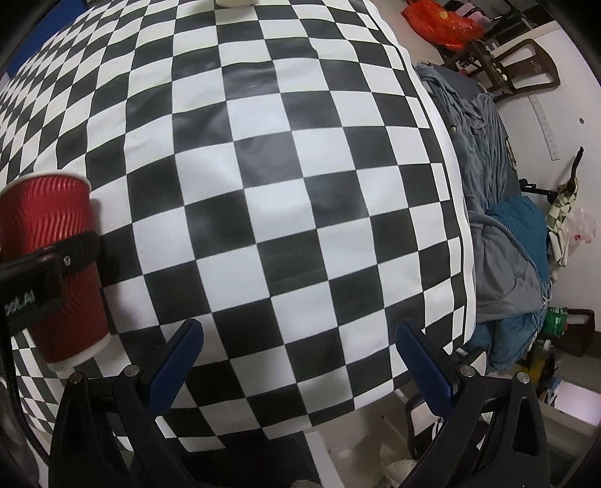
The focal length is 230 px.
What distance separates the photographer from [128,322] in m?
0.143

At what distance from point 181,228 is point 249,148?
7.6 centimetres

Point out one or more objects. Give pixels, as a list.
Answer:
- orange bag (439,22)
- chair (506,71)

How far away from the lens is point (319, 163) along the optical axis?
0.169m

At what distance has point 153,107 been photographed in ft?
0.444

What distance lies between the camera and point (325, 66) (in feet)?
0.539

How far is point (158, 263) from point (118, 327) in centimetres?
7.0

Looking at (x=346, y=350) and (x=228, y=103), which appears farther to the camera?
(x=346, y=350)

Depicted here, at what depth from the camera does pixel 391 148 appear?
18.2cm

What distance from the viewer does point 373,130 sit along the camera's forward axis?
0.178 meters

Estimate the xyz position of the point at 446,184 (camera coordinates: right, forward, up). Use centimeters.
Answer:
(15.4, 19.9, 7.5)

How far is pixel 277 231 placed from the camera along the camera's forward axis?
16.5 centimetres

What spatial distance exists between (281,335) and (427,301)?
0.143m

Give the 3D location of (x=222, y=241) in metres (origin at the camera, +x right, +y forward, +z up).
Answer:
(-0.054, 0.157, 0.009)

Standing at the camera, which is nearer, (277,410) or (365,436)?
(277,410)

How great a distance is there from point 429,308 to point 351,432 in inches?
51.29

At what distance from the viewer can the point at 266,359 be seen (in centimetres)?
16.8

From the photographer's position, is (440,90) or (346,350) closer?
(346,350)
